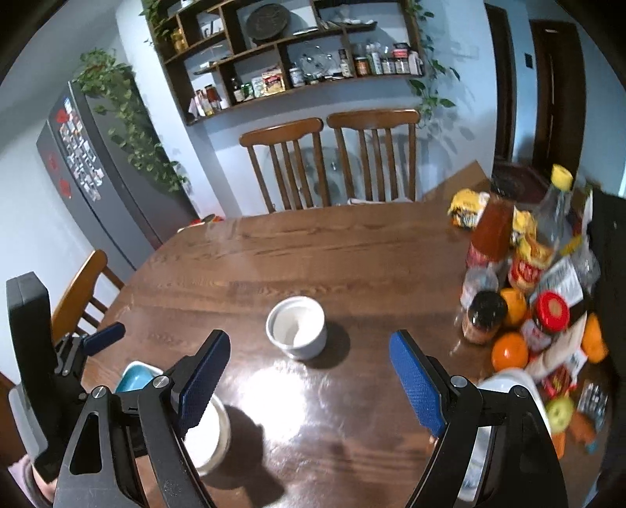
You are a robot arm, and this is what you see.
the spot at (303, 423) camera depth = 11.2 inches
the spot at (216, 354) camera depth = 3.8 inches
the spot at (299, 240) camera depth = 22.1 inches
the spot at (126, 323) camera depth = 19.8 inches
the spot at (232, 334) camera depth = 16.4 inches
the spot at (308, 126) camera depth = 39.6 inches
